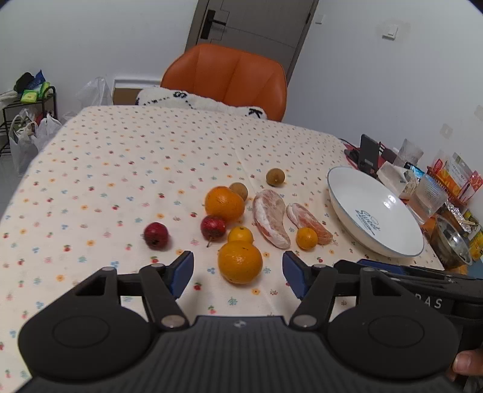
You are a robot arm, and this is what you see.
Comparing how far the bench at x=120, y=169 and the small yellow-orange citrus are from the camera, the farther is the bench.
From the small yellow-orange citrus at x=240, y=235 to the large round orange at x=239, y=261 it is 3.7 cm.
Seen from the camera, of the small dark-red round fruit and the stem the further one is the stem.
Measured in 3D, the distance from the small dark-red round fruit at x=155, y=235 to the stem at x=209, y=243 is 5.6 cm.
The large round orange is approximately 3.9 cm in width.
